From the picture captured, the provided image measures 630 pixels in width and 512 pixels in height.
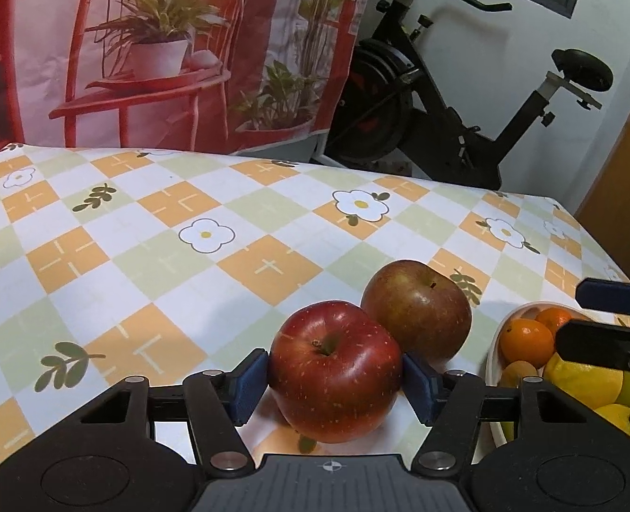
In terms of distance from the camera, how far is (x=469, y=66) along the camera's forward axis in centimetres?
116.6

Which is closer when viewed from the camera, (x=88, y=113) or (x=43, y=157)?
(x=43, y=157)

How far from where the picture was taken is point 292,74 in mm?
960

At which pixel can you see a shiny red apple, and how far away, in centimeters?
(335, 375), 12.4 centimeters

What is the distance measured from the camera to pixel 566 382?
0.161m

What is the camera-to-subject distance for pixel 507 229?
14.92 inches

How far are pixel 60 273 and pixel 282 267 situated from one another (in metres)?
0.166

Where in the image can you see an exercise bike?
(444, 136)

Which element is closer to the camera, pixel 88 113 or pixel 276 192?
pixel 276 192

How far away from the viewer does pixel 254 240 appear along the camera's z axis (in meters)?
0.271

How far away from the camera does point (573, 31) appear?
83.1 centimetres

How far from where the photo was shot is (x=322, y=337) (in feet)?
0.460

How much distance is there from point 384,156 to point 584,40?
970 mm

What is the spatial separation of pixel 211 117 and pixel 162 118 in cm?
14.6

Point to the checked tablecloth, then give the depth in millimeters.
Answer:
(151, 247), 243 millimeters

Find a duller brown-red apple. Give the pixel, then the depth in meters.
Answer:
(416,313), 0.174 meters

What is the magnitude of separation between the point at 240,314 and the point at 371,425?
115 mm

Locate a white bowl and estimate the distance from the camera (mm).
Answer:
[494, 356], 196 mm

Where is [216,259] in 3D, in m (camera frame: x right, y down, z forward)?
(-0.071, 0.002, 0.248)

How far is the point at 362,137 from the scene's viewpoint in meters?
1.306

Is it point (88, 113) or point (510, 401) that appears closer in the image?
point (510, 401)

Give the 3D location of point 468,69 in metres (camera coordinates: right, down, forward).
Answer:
(0.597, -0.752, 1.170)
